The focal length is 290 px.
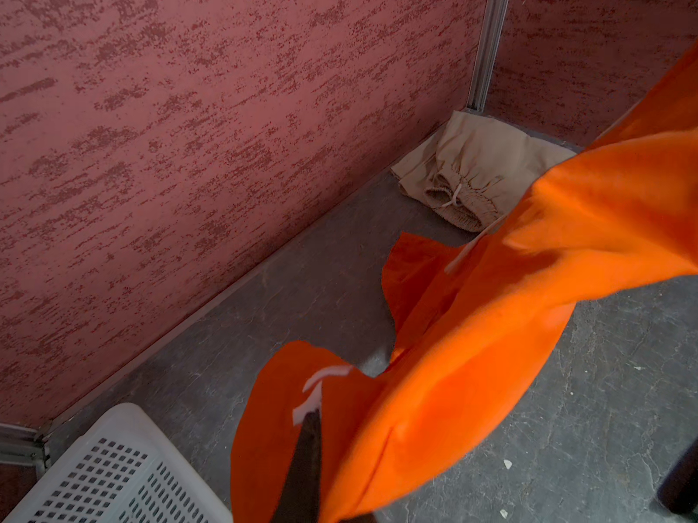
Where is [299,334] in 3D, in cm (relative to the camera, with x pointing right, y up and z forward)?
(-8.7, -11.8, 49.9)

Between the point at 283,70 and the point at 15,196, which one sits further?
the point at 283,70

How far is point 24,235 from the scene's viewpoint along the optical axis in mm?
317

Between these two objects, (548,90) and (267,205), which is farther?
(548,90)

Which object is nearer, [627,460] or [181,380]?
[627,460]

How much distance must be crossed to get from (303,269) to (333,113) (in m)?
0.28

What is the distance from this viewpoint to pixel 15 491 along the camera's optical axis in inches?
15.94

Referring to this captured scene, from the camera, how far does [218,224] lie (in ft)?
1.63

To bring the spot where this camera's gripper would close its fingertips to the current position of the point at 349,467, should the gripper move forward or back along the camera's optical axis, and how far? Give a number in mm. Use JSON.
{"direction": "back", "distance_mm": 24}

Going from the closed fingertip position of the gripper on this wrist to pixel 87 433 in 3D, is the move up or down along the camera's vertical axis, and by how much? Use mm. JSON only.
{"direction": "down", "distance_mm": 149}

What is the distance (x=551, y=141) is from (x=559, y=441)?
0.60 metres

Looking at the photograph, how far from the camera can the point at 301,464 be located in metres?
0.07

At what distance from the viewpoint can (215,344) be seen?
0.51 metres

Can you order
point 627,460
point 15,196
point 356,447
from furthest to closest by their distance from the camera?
point 627,460 → point 15,196 → point 356,447

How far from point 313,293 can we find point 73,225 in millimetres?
362

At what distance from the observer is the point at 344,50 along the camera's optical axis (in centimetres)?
48.7

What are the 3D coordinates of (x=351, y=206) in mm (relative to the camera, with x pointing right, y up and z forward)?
(3, 114, 660)

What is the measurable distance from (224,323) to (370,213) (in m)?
0.36

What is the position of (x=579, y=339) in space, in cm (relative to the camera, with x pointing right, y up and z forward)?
(32.6, -10.4, 45.4)

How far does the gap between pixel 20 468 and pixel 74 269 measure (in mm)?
339

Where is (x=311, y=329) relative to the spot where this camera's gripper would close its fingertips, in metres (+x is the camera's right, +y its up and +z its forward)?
(-0.058, -0.059, 0.409)

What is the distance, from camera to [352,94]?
0.55 m

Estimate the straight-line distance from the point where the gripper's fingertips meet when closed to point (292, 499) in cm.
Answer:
3.3

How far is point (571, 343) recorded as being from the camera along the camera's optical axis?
0.45m

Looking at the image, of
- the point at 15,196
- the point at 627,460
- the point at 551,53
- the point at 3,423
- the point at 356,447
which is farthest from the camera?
the point at 551,53

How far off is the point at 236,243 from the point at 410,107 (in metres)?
0.48

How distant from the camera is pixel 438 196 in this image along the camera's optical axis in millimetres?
614
